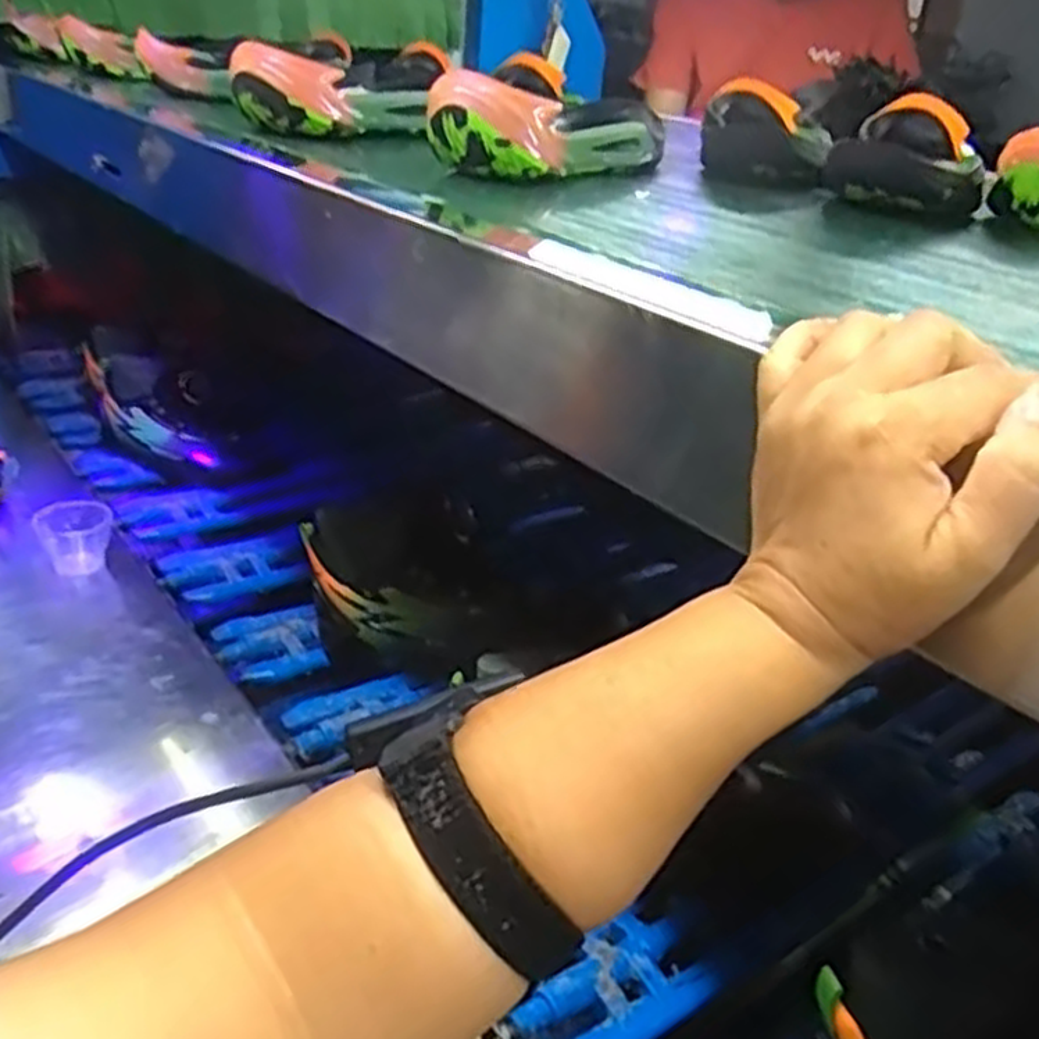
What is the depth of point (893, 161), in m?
0.70
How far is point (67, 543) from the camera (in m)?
0.85
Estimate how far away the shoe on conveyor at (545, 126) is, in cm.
69.7
